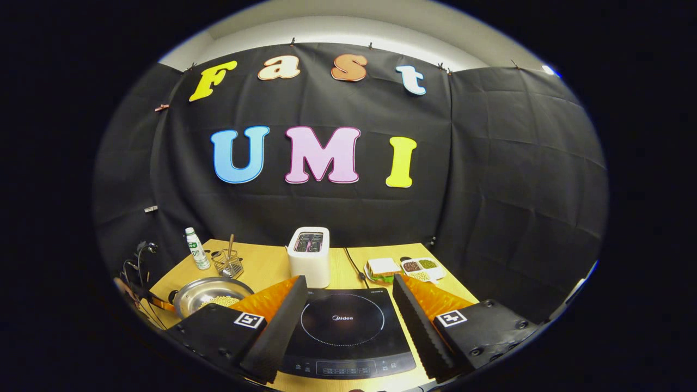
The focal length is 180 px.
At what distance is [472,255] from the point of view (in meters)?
0.787

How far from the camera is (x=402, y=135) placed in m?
0.859

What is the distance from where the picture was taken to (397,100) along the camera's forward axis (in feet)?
2.655

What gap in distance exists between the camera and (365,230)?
93.7 cm

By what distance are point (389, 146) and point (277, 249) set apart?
31.67 inches

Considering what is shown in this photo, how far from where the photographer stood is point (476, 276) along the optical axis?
28.70 inches

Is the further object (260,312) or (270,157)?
(270,157)

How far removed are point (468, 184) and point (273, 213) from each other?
42.82 inches

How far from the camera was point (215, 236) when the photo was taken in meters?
0.774

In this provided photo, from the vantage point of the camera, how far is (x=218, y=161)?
70.7 cm

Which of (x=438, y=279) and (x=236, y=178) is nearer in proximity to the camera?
(x=438, y=279)

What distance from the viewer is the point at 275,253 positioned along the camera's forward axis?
0.705 metres

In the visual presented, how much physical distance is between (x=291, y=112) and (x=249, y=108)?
24.5 centimetres

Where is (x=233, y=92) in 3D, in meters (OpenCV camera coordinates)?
(-0.642, -0.678, 0.617)

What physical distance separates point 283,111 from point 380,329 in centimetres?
102.6

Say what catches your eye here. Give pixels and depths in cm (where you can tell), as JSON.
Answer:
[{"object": "cooktop", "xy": [345, 332]}, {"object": "sandwich", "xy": [383, 268], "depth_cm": 56.0}]

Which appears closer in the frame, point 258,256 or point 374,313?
point 374,313

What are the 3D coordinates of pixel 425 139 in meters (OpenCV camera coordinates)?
(0.437, -0.398, 0.886)
